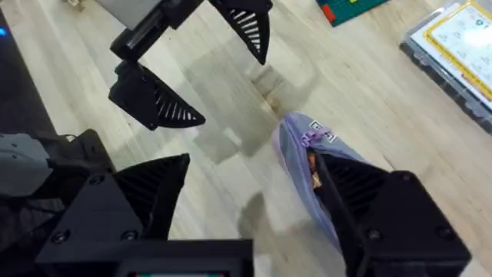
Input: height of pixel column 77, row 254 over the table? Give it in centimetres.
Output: 37.4 centimetres
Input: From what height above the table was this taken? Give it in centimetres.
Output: 45.3 centimetres
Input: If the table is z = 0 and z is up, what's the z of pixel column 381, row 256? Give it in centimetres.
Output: 35.9 centimetres
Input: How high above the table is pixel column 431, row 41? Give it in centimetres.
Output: 3.6 centimetres
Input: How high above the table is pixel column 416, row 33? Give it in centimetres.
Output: 3.6 centimetres
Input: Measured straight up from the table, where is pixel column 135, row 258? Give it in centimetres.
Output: 37.5 centimetres
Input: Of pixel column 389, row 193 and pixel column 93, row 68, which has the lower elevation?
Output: Pixel column 93, row 68
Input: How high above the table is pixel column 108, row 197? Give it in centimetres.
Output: 35.6 centimetres
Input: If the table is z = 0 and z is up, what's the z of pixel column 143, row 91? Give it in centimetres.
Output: 22.6 centimetres
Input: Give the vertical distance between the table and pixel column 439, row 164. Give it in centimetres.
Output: 0.0 centimetres
